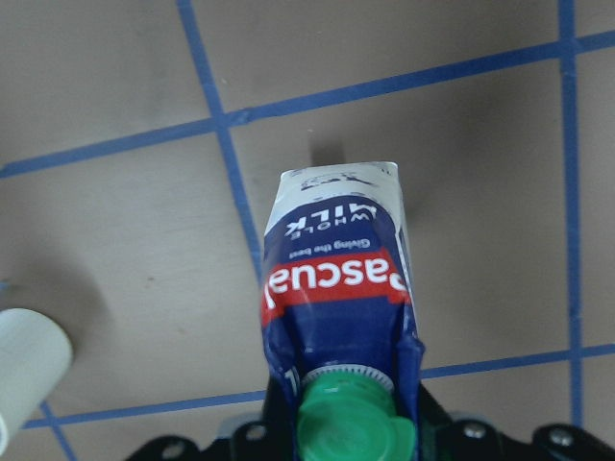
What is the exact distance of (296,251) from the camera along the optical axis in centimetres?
14.9

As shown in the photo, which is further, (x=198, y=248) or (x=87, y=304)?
(x=87, y=304)

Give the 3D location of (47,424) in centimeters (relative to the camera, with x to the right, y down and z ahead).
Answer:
(-27.0, 20.0, 45.7)

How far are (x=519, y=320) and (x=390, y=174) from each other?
203 mm

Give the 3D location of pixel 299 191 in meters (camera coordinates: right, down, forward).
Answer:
(-0.005, -0.017, 0.199)

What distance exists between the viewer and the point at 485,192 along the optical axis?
0.33 metres

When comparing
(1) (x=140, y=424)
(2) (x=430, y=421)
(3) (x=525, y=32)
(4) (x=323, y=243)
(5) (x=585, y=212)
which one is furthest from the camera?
(1) (x=140, y=424)

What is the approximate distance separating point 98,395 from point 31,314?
10.1 cm

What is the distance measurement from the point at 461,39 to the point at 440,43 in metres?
0.01

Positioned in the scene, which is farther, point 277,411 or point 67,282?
point 67,282

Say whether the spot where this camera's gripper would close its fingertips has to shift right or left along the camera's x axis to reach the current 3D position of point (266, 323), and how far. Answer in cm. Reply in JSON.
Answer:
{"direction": "left", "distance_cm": 2.5}

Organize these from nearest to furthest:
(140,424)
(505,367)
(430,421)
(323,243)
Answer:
1. (430,421)
2. (323,243)
3. (505,367)
4. (140,424)

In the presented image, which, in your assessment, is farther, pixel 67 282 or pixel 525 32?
pixel 67 282

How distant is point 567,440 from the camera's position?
10.3 cm

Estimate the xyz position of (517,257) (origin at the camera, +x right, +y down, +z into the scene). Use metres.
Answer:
(0.158, 0.021, 0.339)

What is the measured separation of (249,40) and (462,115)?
6.10 inches

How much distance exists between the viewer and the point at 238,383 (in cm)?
41.1

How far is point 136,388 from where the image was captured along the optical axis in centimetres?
42.6

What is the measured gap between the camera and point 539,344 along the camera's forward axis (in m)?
0.36

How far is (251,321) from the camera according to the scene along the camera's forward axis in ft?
1.26

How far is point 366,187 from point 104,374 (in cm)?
35.7

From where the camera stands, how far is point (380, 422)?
0.12 metres

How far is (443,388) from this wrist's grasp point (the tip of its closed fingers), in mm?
264

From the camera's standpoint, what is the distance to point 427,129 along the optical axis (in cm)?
31.3

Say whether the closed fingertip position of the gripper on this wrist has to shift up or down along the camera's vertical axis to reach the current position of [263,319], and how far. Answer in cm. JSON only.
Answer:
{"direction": "up", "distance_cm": 3.1}

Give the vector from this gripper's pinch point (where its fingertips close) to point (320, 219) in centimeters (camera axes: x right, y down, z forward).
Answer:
(-0.8, -6.2, 0.2)

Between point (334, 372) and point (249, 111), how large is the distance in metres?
0.24
